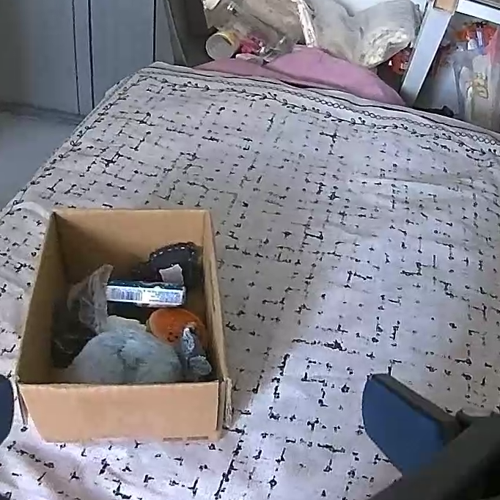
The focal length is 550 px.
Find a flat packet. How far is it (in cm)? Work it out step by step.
Location: (144, 293)
Endpoints: (105, 293), (185, 295)
Apparent size = √((185 − 105)² + (295 − 293)²) = 80 px
Real size ≈ 7.5 cm
Distance = focal length × real size / apparent size = 550 × 7.5 / 80 = 51.6 cm
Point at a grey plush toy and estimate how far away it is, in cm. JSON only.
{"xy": [127, 355], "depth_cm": 43.2}
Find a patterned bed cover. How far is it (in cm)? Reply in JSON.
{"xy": [344, 215], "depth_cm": 65.9}
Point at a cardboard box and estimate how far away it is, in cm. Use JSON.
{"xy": [116, 409], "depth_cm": 39.3}
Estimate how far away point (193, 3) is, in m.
1.041
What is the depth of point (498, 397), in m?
0.457
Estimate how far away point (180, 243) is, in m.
0.540
